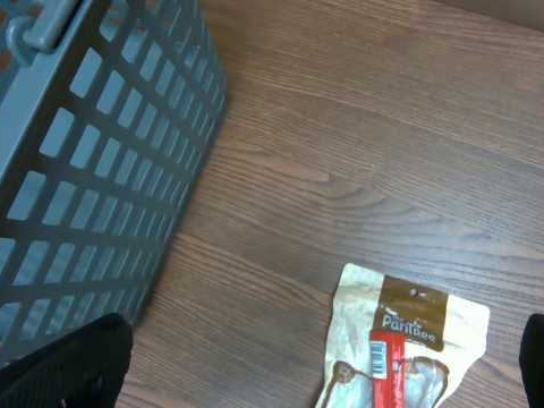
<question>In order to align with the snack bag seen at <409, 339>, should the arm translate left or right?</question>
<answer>right</answer>
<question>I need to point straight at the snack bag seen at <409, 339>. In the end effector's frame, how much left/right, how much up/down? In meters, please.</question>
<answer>right: 0.087 m, down: 0.200 m</answer>
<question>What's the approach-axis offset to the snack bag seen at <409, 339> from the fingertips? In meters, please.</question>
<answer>roughly 0.191 m</answer>
